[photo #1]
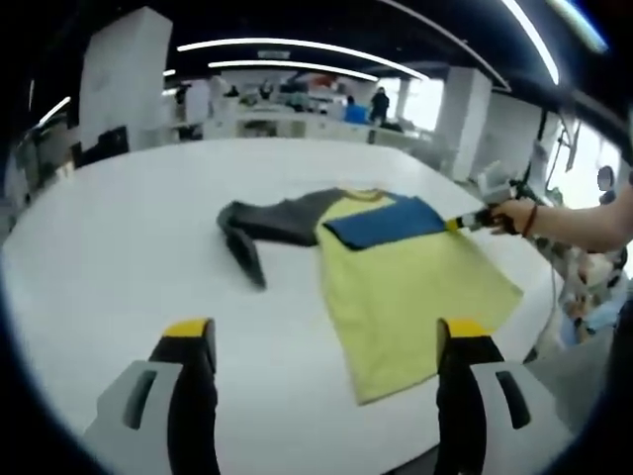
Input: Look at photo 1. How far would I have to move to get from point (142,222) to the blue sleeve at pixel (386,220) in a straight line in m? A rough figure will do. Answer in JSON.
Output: {"result_m": 0.51}
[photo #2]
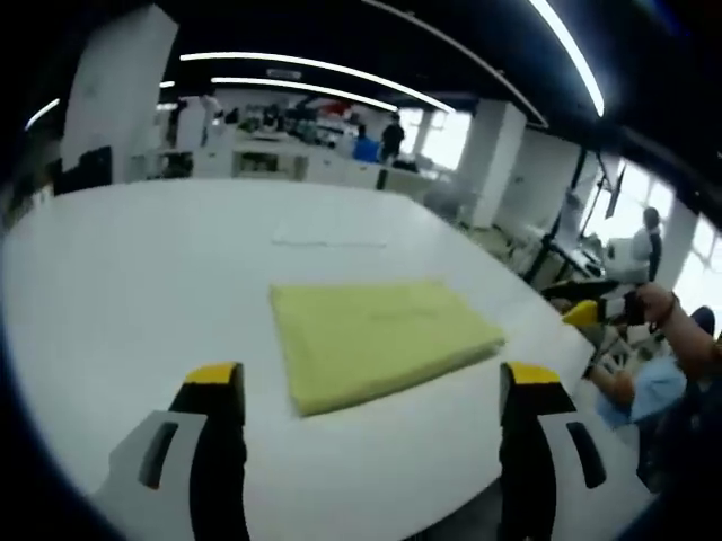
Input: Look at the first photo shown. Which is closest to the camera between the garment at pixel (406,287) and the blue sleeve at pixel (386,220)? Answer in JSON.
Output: {"result": "garment"}
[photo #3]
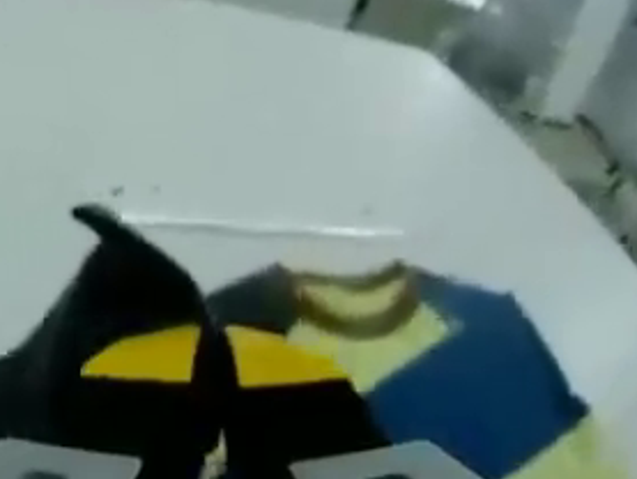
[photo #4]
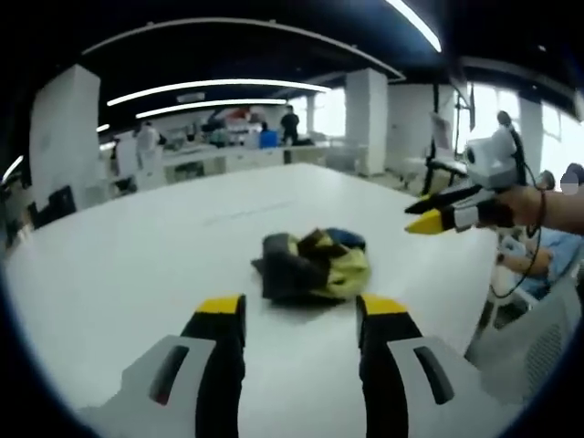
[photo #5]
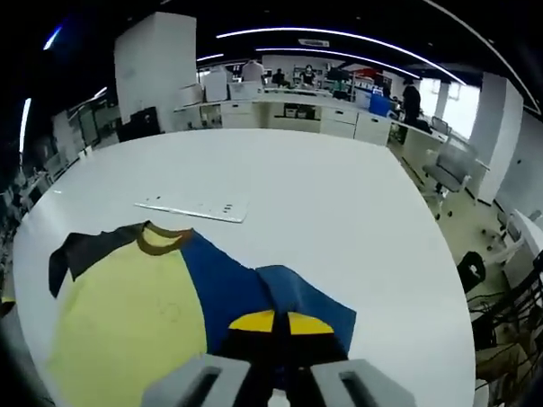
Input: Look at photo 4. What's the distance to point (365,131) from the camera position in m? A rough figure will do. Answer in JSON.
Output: {"result_m": 3.84}
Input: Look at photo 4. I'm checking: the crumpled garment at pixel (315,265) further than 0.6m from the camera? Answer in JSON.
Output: {"result": false}
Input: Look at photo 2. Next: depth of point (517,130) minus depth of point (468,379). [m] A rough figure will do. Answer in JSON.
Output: {"result_m": 3.04}
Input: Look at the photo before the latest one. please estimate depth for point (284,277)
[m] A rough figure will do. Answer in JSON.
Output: {"result_m": 0.24}
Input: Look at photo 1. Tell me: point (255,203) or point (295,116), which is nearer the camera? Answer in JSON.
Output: {"result": "point (255,203)"}
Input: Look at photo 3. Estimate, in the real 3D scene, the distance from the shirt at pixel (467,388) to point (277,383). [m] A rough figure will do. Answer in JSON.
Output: {"result_m": 0.30}
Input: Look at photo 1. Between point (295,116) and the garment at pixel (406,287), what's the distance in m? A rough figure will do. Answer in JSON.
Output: {"result_m": 2.57}
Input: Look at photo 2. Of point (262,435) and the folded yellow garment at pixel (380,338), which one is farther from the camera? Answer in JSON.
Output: {"result": "folded yellow garment at pixel (380,338)"}
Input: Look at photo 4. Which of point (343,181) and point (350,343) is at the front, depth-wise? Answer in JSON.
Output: {"result": "point (350,343)"}
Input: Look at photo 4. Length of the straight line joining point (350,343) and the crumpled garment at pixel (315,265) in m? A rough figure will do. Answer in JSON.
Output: {"result_m": 0.11}
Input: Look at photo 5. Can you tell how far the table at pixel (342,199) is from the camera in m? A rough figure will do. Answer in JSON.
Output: {"result_m": 0.40}
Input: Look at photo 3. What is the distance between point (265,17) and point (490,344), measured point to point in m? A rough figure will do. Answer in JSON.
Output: {"result_m": 0.73}
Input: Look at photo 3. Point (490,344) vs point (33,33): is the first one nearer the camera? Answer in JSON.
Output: {"result": true}
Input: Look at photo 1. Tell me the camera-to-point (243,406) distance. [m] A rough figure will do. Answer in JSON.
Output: {"result_m": 0.13}
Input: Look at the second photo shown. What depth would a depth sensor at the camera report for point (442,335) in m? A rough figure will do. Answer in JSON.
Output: {"result_m": 0.39}
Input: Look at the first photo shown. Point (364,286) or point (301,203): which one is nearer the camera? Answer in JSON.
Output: {"result": "point (364,286)"}
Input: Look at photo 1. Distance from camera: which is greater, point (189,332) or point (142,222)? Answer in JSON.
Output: {"result": "point (142,222)"}
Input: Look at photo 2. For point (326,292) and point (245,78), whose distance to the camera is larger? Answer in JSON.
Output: {"result": "point (245,78)"}
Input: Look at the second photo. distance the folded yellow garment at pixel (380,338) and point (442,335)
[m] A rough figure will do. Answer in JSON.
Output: {"result_m": 0.12}
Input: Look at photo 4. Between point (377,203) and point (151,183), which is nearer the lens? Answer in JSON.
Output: {"result": "point (377,203)"}
